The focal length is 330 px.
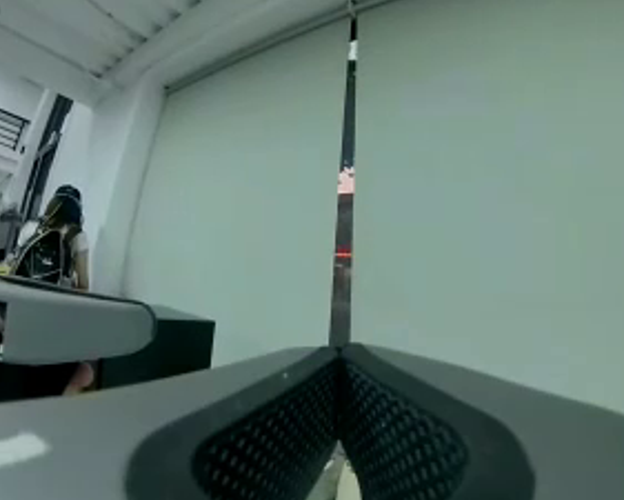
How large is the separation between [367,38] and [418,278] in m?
1.095

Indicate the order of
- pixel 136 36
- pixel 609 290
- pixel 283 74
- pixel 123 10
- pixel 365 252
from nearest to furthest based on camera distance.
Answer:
pixel 609 290
pixel 365 252
pixel 283 74
pixel 123 10
pixel 136 36

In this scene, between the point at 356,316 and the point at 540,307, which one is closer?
the point at 540,307

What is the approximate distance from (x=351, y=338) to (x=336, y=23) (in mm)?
1492

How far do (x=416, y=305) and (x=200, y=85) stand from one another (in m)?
1.989

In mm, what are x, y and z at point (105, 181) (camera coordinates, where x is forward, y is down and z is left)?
(2229, -447, 1518)

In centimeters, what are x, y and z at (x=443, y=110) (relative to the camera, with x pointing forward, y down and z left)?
(108.4, -50.1, -47.9)

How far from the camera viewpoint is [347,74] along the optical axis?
1.362 metres

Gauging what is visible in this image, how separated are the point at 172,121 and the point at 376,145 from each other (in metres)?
1.690

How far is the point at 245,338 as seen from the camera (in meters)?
1.500

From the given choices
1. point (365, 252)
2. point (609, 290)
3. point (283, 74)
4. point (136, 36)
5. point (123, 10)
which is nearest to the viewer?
point (609, 290)

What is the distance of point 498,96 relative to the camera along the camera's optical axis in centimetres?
95.6

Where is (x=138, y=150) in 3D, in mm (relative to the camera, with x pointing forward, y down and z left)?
(2253, -687, 1287)

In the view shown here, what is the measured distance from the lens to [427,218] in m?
1.106

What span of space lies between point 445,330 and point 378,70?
3.506ft

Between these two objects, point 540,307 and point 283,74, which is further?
point 283,74

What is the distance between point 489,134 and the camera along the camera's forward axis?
0.976 meters

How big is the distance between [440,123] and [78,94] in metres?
3.254

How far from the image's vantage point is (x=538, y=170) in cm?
87.6

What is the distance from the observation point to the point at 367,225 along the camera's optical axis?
4.129ft

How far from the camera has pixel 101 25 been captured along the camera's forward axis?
1.982 meters

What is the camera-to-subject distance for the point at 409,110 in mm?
1171
